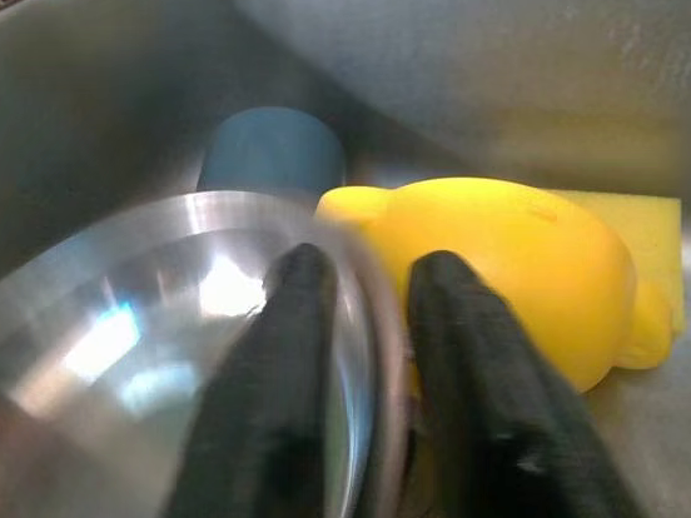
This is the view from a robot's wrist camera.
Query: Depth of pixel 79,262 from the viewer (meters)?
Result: 0.167 meters.
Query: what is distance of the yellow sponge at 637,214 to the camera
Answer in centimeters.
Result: 21.9 centimeters.
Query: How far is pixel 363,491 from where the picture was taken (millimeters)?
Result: 74 millimeters.
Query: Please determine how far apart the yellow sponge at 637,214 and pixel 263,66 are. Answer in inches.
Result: 7.7 inches.
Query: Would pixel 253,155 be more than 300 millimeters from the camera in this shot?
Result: No.
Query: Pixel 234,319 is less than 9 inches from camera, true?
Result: Yes.
